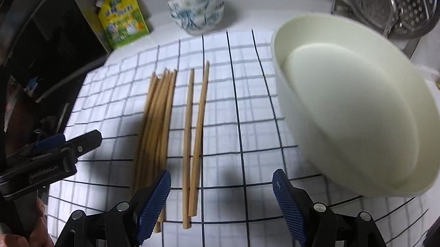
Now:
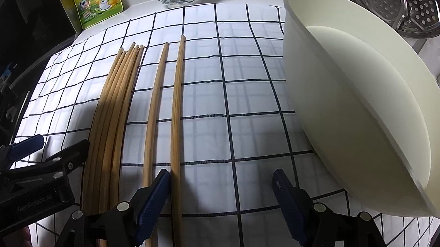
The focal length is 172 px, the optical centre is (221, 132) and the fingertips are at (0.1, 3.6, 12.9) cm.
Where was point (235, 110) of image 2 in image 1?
[243, 118]
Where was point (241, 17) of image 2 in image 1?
[248, 43]
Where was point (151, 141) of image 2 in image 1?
[187, 141]
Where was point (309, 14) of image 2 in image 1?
[299, 37]
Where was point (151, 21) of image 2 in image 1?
[177, 48]
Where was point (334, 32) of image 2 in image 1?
[323, 48]
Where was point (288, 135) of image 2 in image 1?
[281, 135]
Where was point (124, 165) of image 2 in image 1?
[169, 157]
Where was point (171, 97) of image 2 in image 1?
[199, 111]
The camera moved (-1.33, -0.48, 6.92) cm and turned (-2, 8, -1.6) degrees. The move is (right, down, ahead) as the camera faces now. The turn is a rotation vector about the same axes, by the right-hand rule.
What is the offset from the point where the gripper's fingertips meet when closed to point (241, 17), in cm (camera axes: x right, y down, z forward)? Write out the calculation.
Same point in image 1: (248, 43)
Lens distortion: too large to triangulate
Depth by eye ~ 20.5 cm
Right of the camera ~ 2.8 cm
Down from the camera ~ -16.5 cm
From the fingertips = (right, down, depth) - fingertips = (2.8, -16.5, 20.5) - (0.1, 3.6, 12.9) = (2.7, -20.1, 7.6) cm
Would closing now pinch that exact spot? no
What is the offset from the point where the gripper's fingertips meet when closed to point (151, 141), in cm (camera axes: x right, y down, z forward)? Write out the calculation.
Same point in image 1: (187, 141)
Lens distortion: too large to triangulate
Depth by eye ~ 13.0 cm
Right of the camera ~ -5.7 cm
Down from the camera ~ 0.7 cm
From the fingertips = (right, down, depth) - fingertips = (-5.7, 0.7, 13.0) - (0.1, 3.6, 12.9) = (-5.8, -2.9, 0.1) cm
Would closing now pinch that exact spot? no
